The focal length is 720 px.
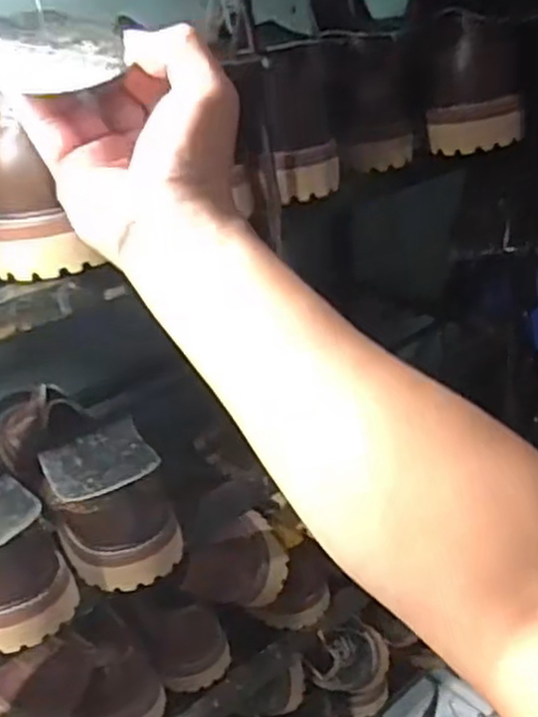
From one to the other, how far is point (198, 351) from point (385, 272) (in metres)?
0.710

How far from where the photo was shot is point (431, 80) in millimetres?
658

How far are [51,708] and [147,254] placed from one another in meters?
0.466

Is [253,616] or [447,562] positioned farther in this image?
[253,616]

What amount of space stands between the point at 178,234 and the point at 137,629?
0.488 meters

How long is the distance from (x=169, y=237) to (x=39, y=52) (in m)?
0.125

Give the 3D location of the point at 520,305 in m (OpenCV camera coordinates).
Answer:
(0.295, -0.059, 0.846)

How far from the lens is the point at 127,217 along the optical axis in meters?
0.355

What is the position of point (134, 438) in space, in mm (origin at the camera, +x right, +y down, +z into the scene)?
(-103, 64, 568)

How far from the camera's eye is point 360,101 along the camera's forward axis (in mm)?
619

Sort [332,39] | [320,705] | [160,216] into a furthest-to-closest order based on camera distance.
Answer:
[320,705] → [332,39] → [160,216]

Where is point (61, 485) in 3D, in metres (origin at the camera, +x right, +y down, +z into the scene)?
(-0.144, 0.091, 0.509)

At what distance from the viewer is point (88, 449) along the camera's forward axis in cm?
55.4

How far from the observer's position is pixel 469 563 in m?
0.260

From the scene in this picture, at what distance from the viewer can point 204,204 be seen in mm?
351

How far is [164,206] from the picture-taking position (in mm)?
352

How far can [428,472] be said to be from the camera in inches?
10.77

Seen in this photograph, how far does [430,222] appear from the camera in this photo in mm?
958

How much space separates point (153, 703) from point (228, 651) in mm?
98

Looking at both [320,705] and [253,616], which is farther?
[320,705]

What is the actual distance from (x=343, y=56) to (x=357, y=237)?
1.526 ft

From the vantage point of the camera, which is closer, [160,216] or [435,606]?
[435,606]

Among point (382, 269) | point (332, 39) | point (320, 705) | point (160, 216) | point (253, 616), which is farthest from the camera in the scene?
point (382, 269)
